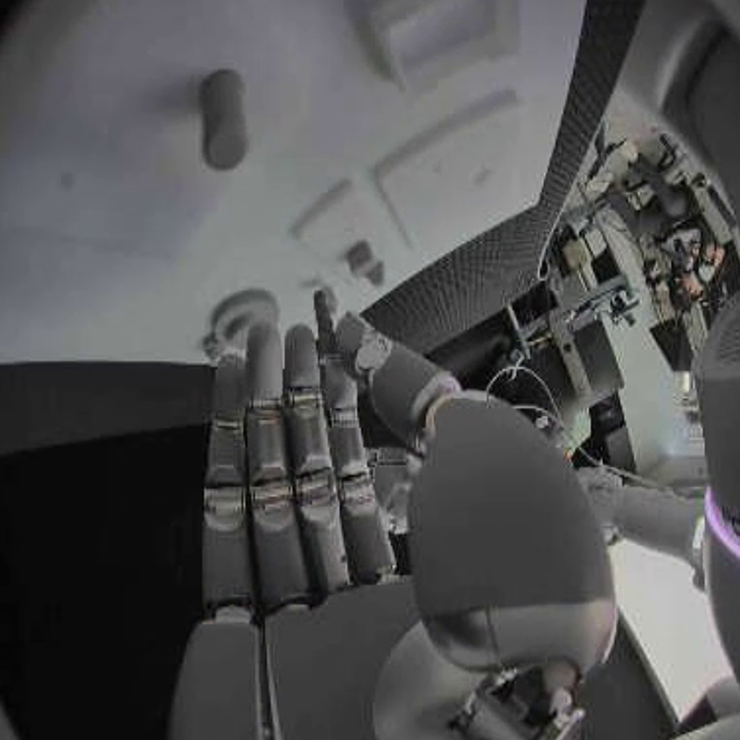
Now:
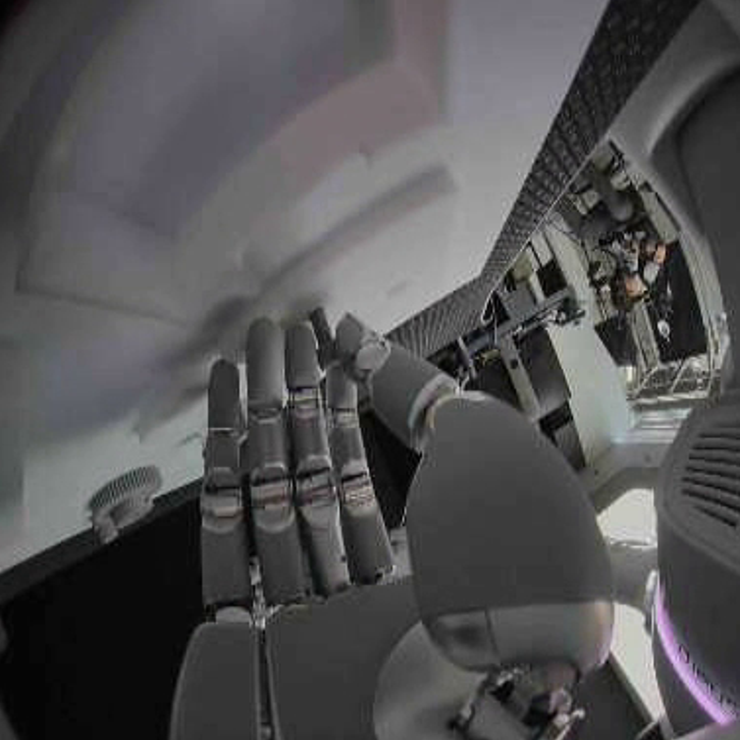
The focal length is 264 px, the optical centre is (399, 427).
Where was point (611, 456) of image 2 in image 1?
[662, 468]
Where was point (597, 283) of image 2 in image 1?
[653, 281]
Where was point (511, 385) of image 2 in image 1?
[564, 369]
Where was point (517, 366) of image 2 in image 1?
[570, 350]
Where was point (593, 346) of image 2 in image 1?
[649, 346]
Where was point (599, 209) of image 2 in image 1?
[653, 204]
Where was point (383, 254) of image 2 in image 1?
[476, 142]
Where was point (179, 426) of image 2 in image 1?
[314, 251]
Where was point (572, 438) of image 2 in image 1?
[623, 445]
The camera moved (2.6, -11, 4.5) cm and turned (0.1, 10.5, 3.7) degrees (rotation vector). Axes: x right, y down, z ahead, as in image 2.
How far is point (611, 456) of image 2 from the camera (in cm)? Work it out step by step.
Match in image 1: (662, 468)
Lens distortion: too large to triangulate
Depth by eye ≈ 312.2 cm
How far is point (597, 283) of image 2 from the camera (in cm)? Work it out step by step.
Match in image 1: (653, 281)
Lens distortion: too large to triangulate
Depth by eye ≈ 185.0 cm
